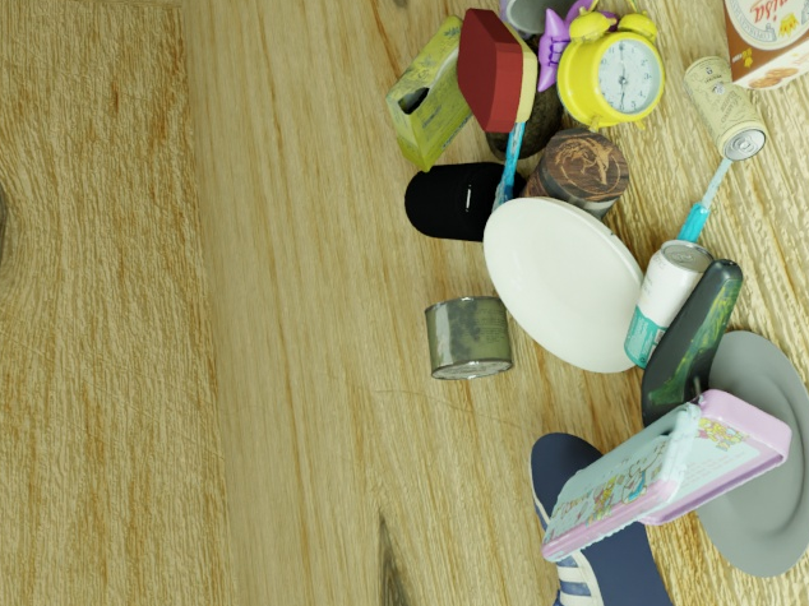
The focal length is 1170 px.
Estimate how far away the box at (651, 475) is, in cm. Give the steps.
Edge pixels: (541, 550), (784, 422)
Physical span across the view ≈ 20.0 cm
Apparent span = √((784 - 541)² + (550 - 422)²) = 275 px
Distance from the camera = focal length × physical span / apparent span = 1170 × 20.0 / 275 = 85.1 cm
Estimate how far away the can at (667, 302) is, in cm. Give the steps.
Edge pixels: (698, 244), (626, 356)
Physical span across the view ≈ 10.6 cm
Apparent span = √((698 - 626)² + (356 - 244)²) = 133 px
Distance from the camera = focal length × physical span / apparent span = 1170 × 10.6 / 133 = 93.2 cm
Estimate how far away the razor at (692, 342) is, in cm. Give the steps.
Edge pixels: (729, 260), (647, 426)
Physical span across the view ≈ 13.9 cm
Apparent span = √((729 - 647)² + (426 - 260)²) = 185 px
Distance from the camera = focal length × physical span / apparent span = 1170 × 13.9 / 185 = 87.9 cm
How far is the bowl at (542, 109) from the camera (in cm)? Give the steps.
Edge pixels: (540, 36), (490, 150)
Physical span across the view ≈ 12.4 cm
Apparent span = √((540 - 490)² + (150 - 36)²) = 124 px
Distance from the camera = focal length × physical span / apparent span = 1170 × 12.4 / 124 = 117.0 cm
